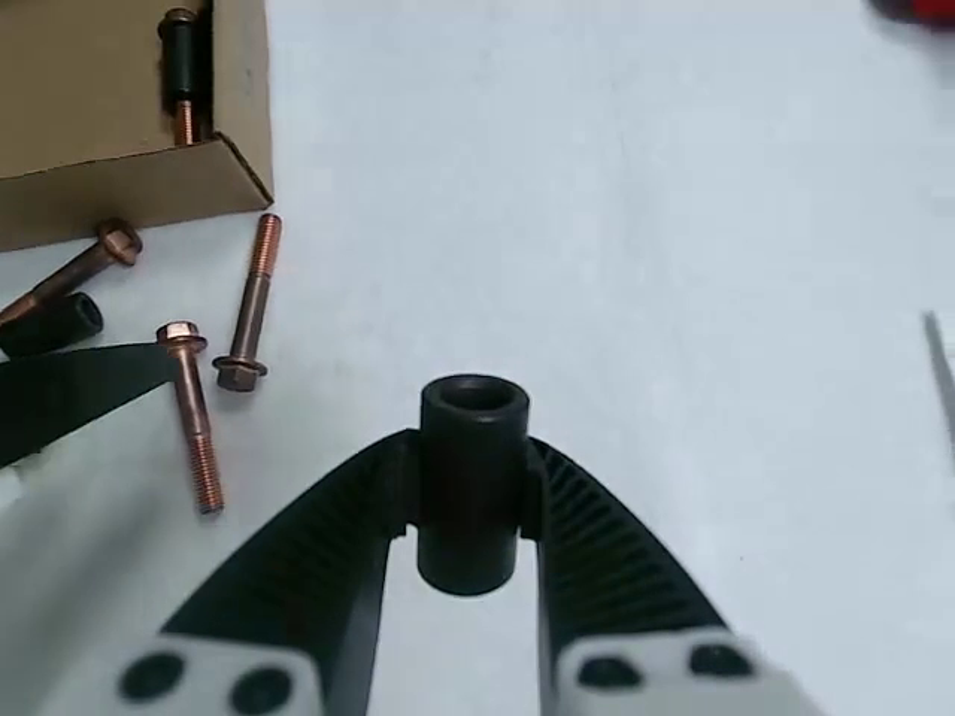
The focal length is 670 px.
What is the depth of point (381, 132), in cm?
29.6
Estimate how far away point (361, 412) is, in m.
0.263
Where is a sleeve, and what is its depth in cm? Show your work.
Location: (472, 485)
Endpoints: (467, 596), (478, 375)
Size in the image = √((478 − 467)² + (596 − 375)²) = 221 px
True size ≈ 4.4 cm
Depth = focal length × true size ÷ size in the image = 670 × 4.4 ÷ 221 = 13.3 cm
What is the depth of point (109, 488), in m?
0.261
